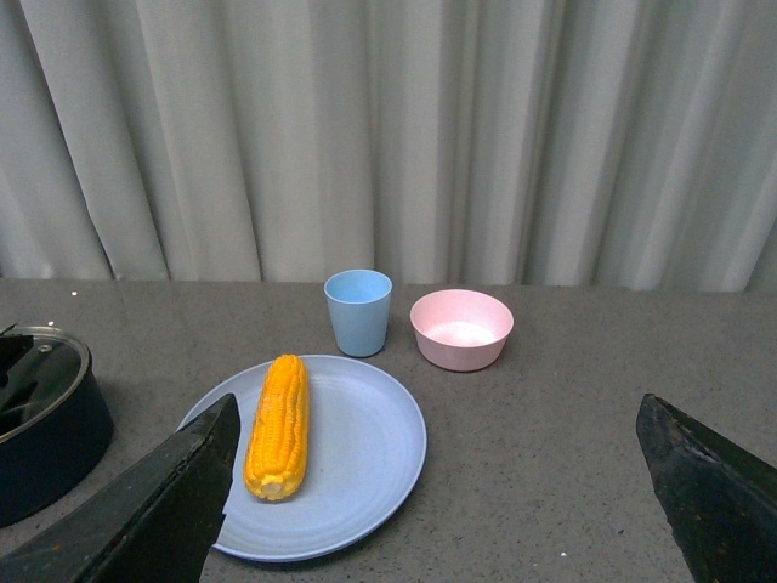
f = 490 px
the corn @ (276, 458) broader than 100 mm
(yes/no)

No

